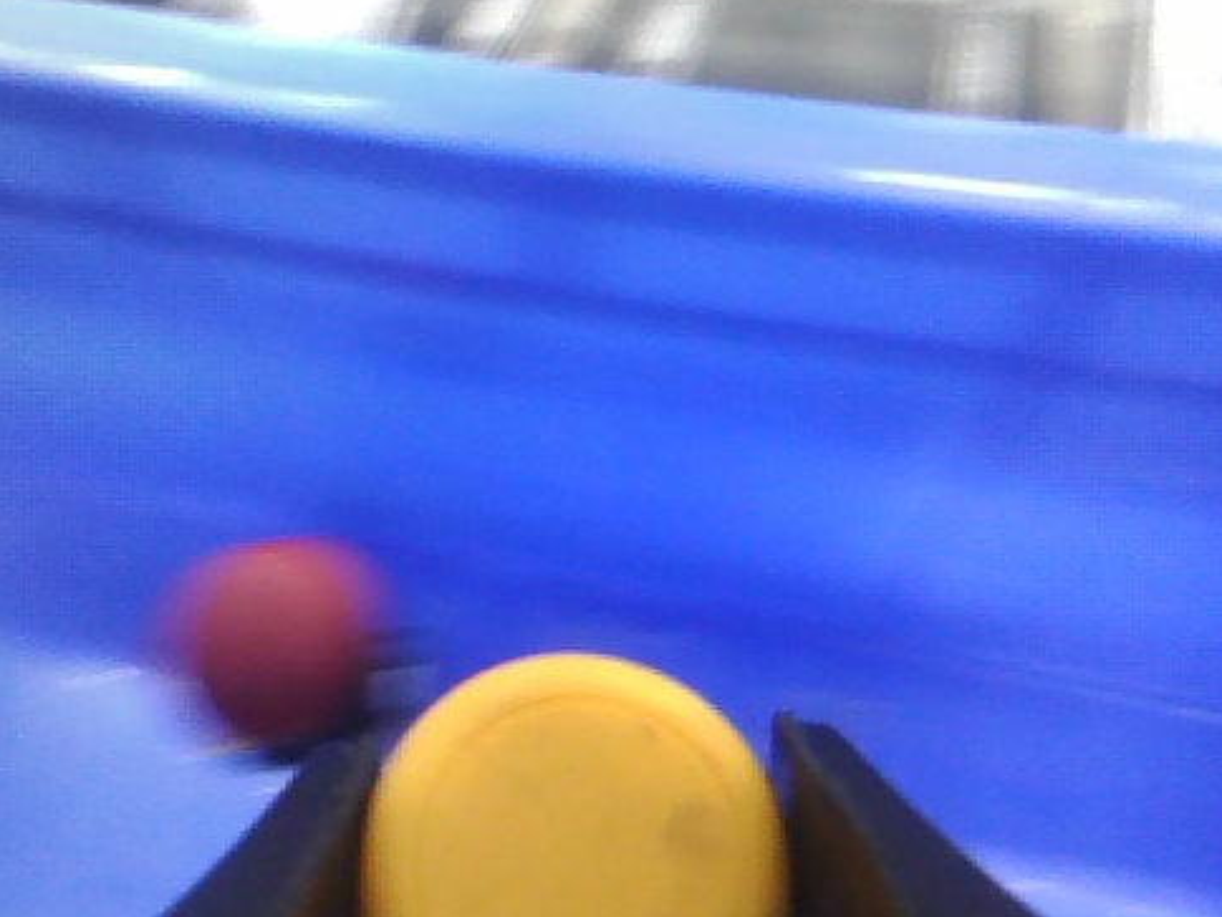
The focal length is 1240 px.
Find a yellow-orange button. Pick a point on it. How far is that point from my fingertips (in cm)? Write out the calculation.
Where the fingertips would meet: pixel (584, 828), depth ≈ 11.7 cm
Yellow-orange button: pixel (574, 842), depth ≈ 10.0 cm
Forward = object depth − fingertip depth = 10.0 − 11.7 = -1.7 cm
Right of the fingertips ≈ -0.1 cm
Down from the fingertips ≈ -0.3 cm
Straight-line distance = √(forward² + right² + down²) = √((-1.7)² + (-0.1)² + (-0.3)²) = 1.7 cm
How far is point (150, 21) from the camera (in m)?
0.174
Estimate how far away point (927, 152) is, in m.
0.156
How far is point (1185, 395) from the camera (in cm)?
17.3
